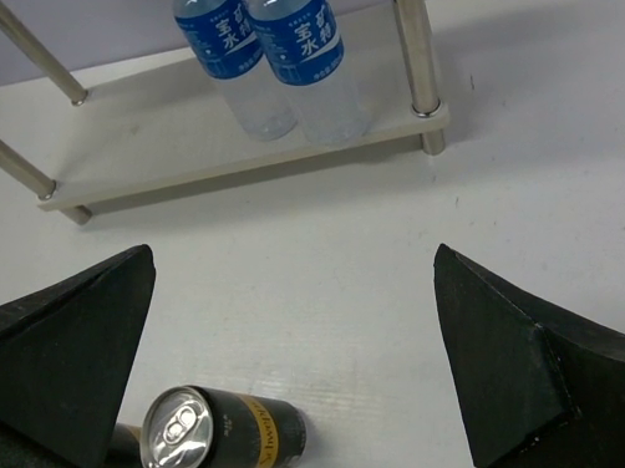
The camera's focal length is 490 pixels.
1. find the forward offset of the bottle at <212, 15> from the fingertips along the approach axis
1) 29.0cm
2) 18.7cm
1
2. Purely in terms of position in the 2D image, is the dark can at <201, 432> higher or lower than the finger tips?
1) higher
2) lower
2
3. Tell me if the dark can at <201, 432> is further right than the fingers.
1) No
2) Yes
1
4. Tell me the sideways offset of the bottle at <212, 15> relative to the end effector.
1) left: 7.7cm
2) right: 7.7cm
1
